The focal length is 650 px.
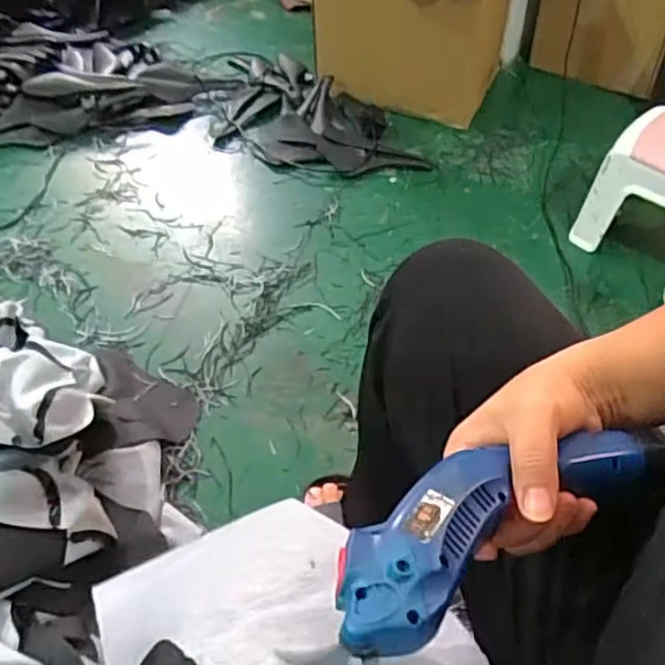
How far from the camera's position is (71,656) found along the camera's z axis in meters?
0.651

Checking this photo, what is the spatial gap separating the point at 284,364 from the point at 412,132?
665mm

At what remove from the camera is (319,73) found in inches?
54.32

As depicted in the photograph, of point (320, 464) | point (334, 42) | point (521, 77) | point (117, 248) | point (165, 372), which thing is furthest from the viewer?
point (521, 77)

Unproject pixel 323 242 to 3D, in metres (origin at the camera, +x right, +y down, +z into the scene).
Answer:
(-0.014, -0.159, 1.153)

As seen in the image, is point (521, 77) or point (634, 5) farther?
point (521, 77)

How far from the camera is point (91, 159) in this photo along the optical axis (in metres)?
1.299

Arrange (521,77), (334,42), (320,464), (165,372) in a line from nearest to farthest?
(320,464) → (165,372) → (334,42) → (521,77)

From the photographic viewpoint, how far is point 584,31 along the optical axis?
4.496ft

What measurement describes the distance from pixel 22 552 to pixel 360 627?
58.8cm

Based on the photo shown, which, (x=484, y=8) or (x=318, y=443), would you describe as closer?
(x=318, y=443)

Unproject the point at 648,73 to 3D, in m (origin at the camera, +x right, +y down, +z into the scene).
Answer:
(0.740, -0.606, 1.435)

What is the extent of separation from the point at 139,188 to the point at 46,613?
0.772 metres

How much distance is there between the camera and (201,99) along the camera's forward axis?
141.7 centimetres

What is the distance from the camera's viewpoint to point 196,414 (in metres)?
0.922

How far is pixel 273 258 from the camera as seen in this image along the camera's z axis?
1119 millimetres

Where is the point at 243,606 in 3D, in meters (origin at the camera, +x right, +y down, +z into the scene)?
(-0.039, 0.122, 0.302)

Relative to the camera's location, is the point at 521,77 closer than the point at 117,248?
No

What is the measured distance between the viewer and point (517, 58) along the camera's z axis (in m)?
1.517

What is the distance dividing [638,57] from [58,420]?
144.0 cm

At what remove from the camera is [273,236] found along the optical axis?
1148 millimetres

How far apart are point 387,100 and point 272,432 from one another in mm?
837

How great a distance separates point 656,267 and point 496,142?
44.8 centimetres
